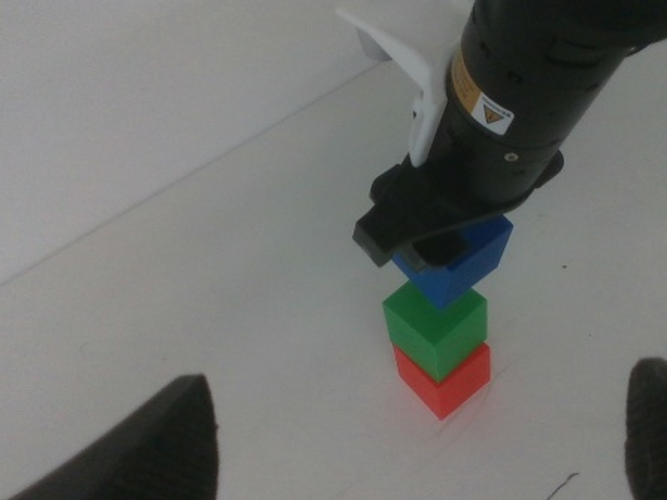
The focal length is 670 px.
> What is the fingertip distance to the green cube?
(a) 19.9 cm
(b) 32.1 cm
(b)
